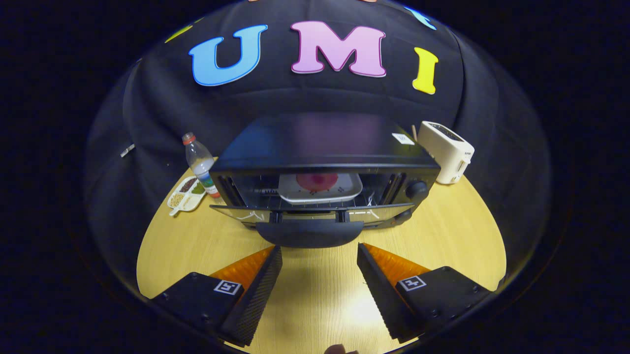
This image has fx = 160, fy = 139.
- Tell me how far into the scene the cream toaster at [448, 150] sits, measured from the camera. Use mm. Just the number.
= 349
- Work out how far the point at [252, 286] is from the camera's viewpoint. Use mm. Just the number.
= 71
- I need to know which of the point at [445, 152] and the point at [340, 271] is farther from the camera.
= point at [445, 152]
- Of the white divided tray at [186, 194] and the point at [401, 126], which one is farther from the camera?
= point at [401, 126]
